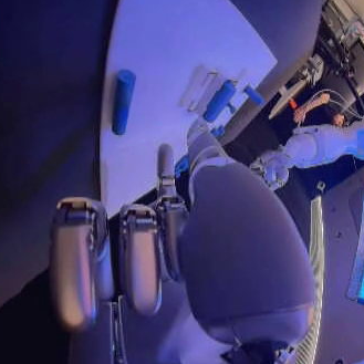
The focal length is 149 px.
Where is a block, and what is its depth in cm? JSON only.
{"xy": [123, 99], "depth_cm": 10.6}
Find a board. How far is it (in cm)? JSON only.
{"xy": [171, 24], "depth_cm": 8.8}
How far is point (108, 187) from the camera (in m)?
0.22
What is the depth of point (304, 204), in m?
2.36
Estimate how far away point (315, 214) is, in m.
2.38
